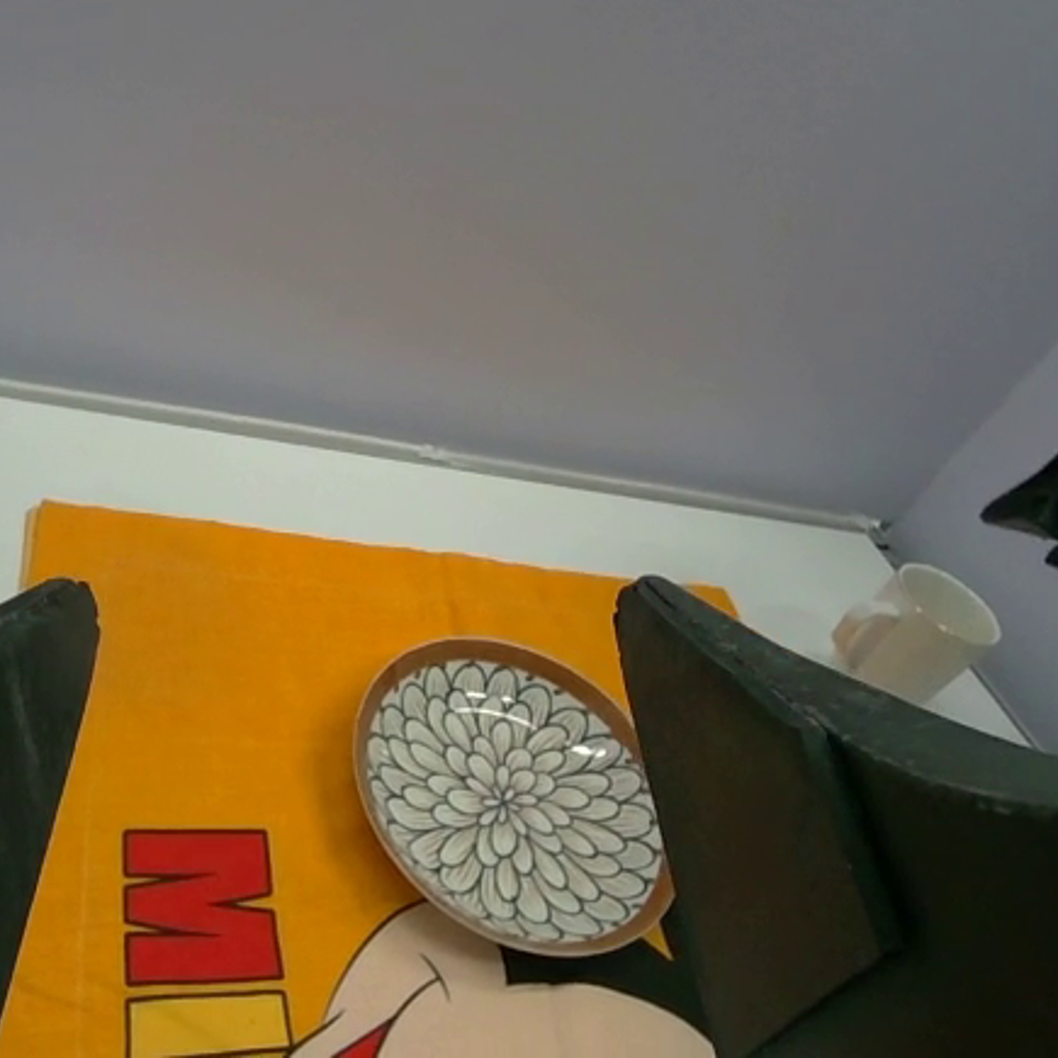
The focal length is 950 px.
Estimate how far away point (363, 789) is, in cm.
51.2
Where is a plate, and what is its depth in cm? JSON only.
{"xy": [511, 794], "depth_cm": 56.8}
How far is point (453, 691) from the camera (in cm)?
60.4
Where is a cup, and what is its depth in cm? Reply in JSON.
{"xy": [918, 628], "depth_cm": 69.1}
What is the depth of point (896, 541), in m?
1.024
